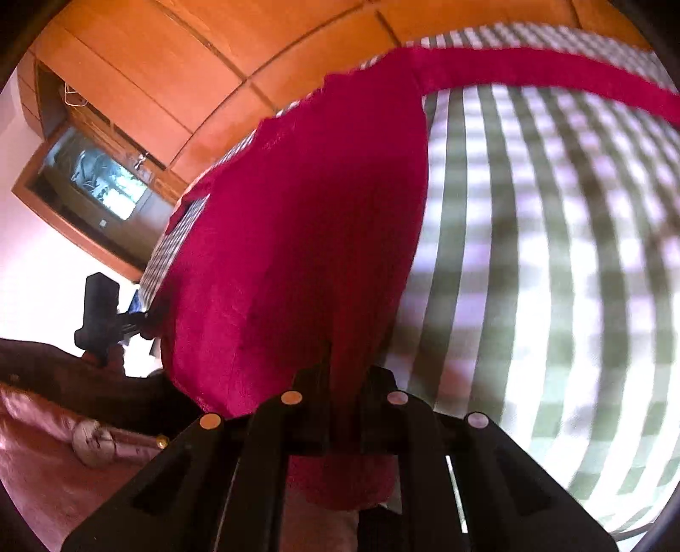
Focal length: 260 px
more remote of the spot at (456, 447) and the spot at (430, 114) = spot at (430, 114)
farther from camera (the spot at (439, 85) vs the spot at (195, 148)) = spot at (195, 148)
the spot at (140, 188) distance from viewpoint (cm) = 264.4
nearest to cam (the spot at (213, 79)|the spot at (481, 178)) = spot at (481, 178)
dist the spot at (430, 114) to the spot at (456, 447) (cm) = 26.0
